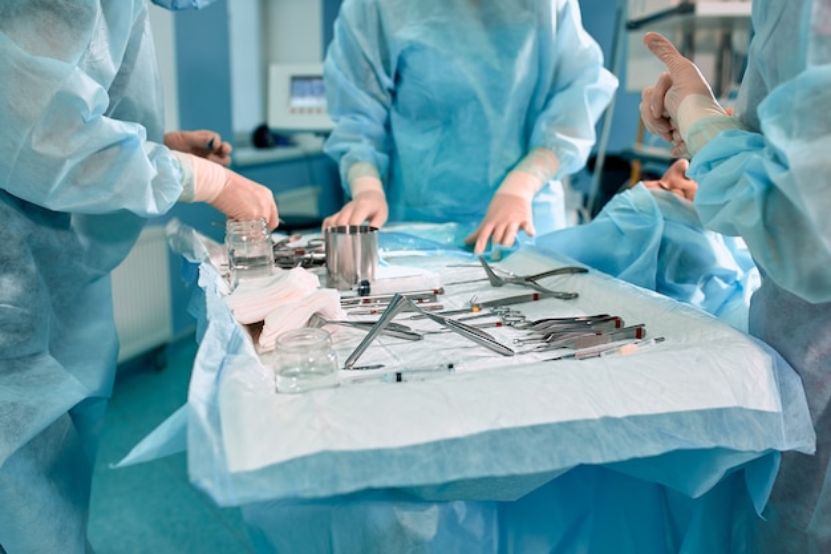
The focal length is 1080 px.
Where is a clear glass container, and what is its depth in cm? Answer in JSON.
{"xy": [248, 250], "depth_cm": 151.5}
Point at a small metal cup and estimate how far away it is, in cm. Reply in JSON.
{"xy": [351, 255], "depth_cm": 152.4}
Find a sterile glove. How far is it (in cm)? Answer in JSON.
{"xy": [681, 101], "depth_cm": 139.6}
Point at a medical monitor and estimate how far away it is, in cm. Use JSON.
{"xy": [298, 98], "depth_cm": 356.1}
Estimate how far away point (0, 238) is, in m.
1.39
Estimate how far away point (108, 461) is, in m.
2.31
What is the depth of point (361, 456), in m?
1.07
